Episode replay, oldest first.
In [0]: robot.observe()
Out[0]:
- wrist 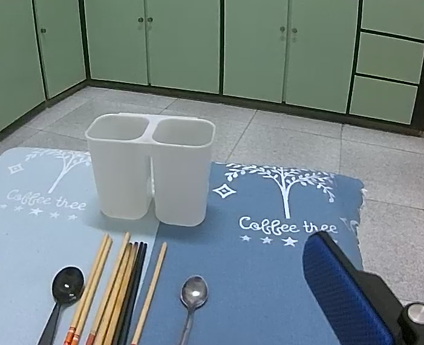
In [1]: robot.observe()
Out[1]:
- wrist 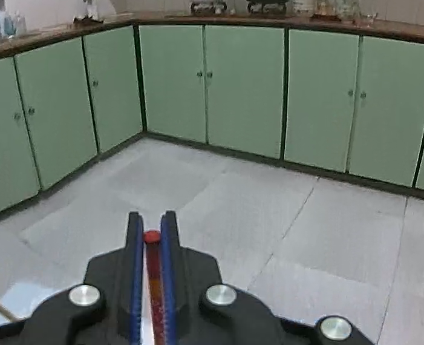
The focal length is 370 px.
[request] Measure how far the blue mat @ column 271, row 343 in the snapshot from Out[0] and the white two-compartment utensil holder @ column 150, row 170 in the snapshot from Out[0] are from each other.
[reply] Approx. 25.1 centimeters.
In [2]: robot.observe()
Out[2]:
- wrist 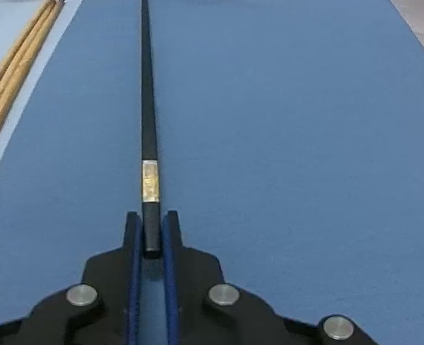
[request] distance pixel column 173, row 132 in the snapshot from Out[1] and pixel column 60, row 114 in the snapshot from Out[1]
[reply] Approx. 78.0 centimeters.
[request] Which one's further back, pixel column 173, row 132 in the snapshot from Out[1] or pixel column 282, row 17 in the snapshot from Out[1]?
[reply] Pixel column 173, row 132 in the snapshot from Out[1].
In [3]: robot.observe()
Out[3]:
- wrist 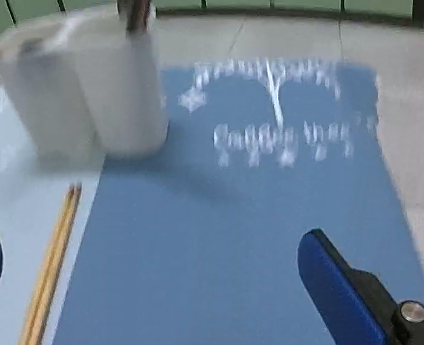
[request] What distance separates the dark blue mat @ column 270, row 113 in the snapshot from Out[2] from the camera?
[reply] Approx. 18.0 centimeters.
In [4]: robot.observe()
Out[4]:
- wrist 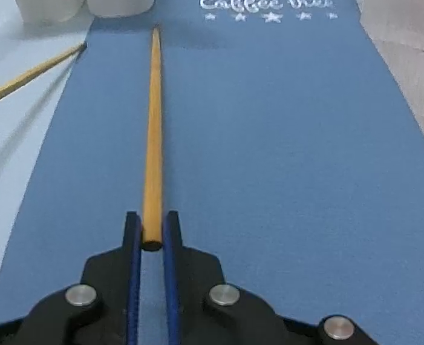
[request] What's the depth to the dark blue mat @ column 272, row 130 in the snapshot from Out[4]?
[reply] Approx. 22.5 centimeters.
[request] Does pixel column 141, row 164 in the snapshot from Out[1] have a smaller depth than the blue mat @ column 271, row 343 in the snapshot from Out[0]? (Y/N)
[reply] N.
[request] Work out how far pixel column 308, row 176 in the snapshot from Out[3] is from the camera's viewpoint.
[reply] Approx. 30.8 centimeters.
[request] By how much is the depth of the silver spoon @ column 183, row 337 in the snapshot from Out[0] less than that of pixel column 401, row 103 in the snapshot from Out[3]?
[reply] 85.9 centimeters.
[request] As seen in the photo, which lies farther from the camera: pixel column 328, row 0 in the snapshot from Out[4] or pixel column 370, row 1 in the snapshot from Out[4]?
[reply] Pixel column 370, row 1 in the snapshot from Out[4].
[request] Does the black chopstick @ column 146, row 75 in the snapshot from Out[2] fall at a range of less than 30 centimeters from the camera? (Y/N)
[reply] Y.
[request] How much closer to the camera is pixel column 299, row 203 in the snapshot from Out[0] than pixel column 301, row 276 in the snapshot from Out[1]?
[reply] 78.3 centimeters.
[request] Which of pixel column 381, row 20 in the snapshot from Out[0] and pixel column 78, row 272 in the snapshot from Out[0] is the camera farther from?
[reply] Pixel column 381, row 20 in the snapshot from Out[0].
